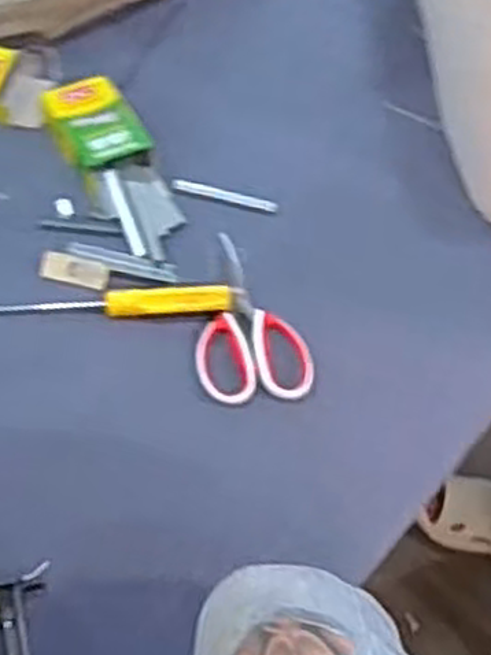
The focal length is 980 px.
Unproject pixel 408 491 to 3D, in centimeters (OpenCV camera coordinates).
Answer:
(13.5, 13.8, 84.4)

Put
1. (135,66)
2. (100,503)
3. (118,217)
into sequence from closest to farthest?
(100,503)
(118,217)
(135,66)

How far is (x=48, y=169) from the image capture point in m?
1.03

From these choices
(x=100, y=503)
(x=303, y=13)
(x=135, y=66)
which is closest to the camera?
(x=100, y=503)

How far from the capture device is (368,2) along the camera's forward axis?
1.21 meters

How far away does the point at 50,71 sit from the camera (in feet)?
3.40

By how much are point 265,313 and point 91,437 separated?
201 mm

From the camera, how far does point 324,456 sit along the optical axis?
84.5cm

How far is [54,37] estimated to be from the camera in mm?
1056

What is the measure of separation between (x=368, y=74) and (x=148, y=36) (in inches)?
9.92

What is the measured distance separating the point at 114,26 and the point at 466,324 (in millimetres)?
526

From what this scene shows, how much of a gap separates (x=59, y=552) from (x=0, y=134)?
19.01 inches

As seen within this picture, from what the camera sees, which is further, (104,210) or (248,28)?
(248,28)

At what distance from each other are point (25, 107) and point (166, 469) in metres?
0.45

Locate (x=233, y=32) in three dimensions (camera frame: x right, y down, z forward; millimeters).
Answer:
(-16, -345, 1164)

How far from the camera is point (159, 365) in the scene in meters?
0.86

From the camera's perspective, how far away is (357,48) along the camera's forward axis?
1.16 m

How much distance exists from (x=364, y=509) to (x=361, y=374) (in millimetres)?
122

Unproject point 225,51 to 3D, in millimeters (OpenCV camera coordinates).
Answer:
(-25, -316, 1136)

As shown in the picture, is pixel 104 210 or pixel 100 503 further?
pixel 104 210

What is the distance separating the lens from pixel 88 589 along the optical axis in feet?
2.43

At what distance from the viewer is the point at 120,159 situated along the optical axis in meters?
0.98
